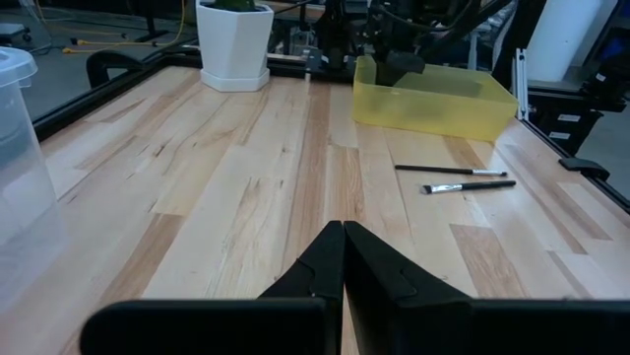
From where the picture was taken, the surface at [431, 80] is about 61.7 centimetres away.
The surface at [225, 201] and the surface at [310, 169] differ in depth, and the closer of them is the surface at [225, 201].
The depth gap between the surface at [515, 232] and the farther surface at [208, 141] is 10.3 centimetres.
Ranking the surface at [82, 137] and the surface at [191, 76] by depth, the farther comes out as the surface at [191, 76].
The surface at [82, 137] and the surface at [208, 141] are 16.2 centimetres apart.
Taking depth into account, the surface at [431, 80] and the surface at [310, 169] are 36.4 centimetres apart.
